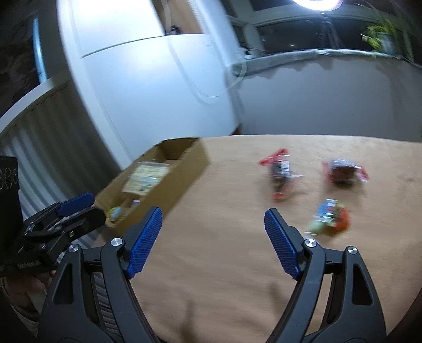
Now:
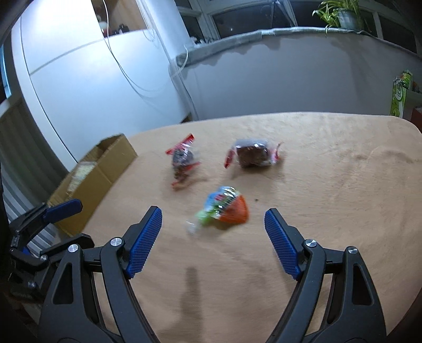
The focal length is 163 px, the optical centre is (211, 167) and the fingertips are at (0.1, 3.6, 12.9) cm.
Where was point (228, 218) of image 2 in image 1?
[339, 227]
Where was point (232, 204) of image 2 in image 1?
[340, 214]
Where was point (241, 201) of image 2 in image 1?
[345, 212]
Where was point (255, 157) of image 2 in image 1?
[348, 175]
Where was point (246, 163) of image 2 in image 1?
[340, 180]
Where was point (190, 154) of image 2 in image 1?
[289, 167]
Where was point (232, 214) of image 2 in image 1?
[341, 223]
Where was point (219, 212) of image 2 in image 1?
[333, 221]
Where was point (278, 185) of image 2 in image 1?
[363, 199]
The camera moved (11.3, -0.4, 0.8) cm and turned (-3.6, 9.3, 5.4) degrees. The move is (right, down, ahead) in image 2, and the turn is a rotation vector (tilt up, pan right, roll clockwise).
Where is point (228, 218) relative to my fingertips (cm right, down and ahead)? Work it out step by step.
Match in image 1: (339, 227)
Lens distortion: too large to triangulate
Depth: about 15.8 cm
Right of the camera: about 1.6 cm
Down from the camera: about 5.2 cm
Offset = (right, down, depth) - fingertips = (1.6, 5.2, 15.8) - (0.1, 3.6, 12.9) = (1.5, 1.6, 2.9) cm
Would the fingertips close on that exact spot? no
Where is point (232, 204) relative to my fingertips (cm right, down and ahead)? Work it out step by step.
Match in image 1: (340, 214)
Lens distortion: too large to triangulate
Depth: about 16.4 cm
Right of the camera = (x - centre x) * depth / focal length = (232 - 211) * 16.4 / 163 = 2.1 cm
Down from the camera = (y - centre y) * depth / focal length = (204 - 167) * 16.4 / 163 = 3.7 cm
Offset = (right, down, depth) - fingertips = (2.1, 3.7, 16.4) - (0.1, 3.6, 12.9) = (2.0, 0.1, 3.5) cm
Would the fingertips close on that exact spot? no
